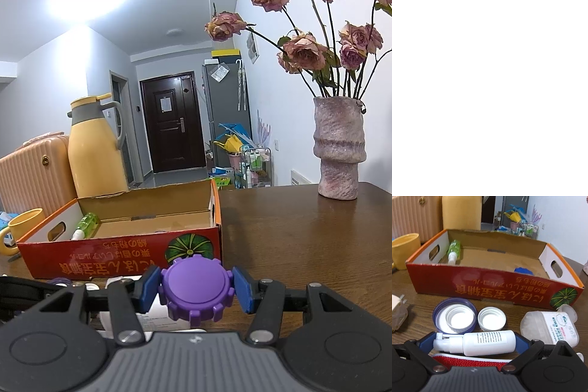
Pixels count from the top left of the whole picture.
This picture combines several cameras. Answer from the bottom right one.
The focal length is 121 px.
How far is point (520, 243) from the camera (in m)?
0.322
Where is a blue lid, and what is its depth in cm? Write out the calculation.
Pixel: (437, 311)
Endpoints: (432, 316), (477, 316)
Apparent span = 477 − 432 = 45 px
Physical span ≈ 6.7 cm
Depth = focal length × physical span ÷ apparent span = 121 × 6.7 ÷ 45 = 18.0 cm
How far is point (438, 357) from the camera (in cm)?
12.1
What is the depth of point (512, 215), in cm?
185.7
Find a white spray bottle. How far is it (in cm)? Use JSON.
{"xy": [475, 342], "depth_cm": 12.6}
